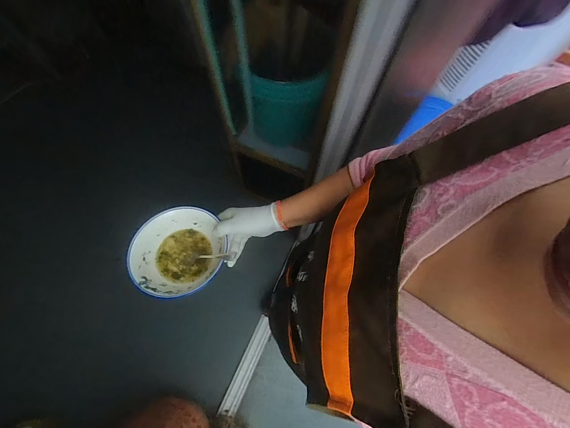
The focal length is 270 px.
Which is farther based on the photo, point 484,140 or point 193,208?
point 193,208

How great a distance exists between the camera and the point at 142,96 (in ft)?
6.603

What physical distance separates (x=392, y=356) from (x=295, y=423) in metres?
1.257

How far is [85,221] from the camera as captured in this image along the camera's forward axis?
7.247 feet

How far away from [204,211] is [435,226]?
430 millimetres

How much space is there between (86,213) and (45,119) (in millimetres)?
748

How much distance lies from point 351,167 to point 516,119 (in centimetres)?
27.6

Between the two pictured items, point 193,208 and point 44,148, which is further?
point 44,148

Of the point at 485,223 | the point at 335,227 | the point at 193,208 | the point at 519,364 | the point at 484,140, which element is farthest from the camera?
the point at 193,208

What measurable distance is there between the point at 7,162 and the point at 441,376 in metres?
2.728

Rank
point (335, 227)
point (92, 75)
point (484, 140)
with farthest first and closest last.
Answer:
point (92, 75), point (335, 227), point (484, 140)

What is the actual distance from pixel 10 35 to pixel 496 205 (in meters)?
2.394

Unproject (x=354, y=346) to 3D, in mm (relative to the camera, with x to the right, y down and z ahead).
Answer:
(66, 127, 254)

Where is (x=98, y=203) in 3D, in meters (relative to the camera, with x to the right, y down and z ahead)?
(-1.618, -0.095, 2.308)

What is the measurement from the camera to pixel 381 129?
1.959 ft

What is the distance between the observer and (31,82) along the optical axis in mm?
1755

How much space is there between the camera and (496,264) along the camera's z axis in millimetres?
185

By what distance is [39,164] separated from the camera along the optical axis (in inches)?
79.67

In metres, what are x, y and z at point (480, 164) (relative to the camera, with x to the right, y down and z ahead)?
(0.163, -0.042, 0.222)

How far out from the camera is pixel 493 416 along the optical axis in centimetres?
16.9

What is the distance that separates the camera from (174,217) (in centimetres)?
54.7

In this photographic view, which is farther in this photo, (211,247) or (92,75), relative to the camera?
(92,75)

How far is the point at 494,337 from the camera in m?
0.173
